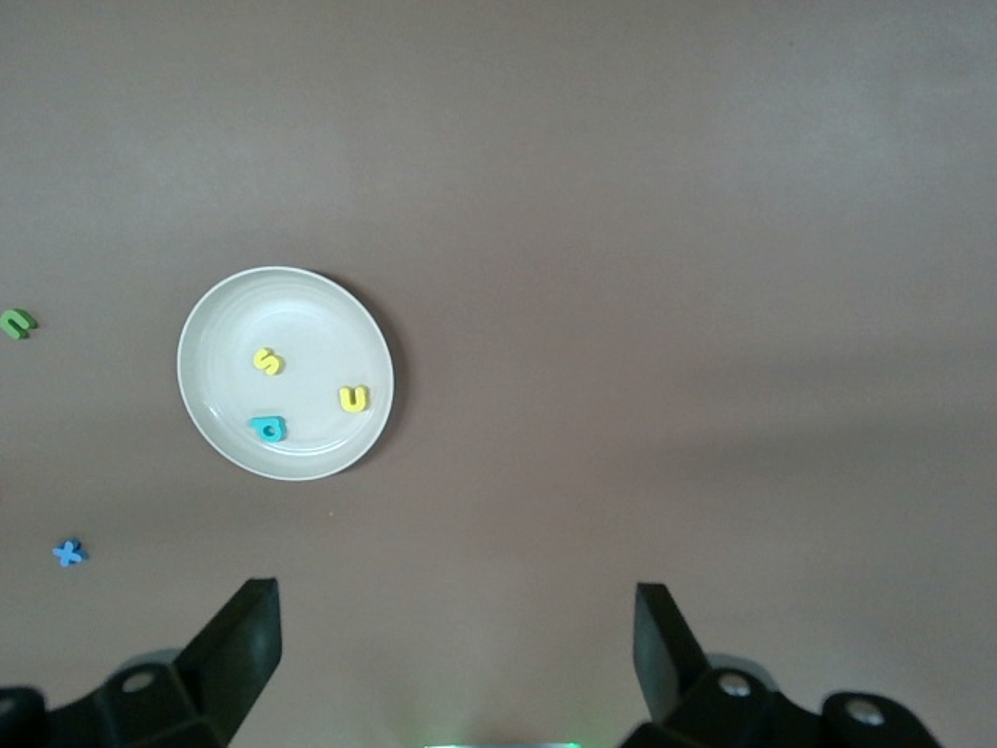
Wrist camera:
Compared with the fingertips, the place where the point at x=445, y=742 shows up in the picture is lower.
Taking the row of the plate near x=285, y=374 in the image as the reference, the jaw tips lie below it.
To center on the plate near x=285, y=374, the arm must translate left.
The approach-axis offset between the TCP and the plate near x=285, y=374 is 404mm.
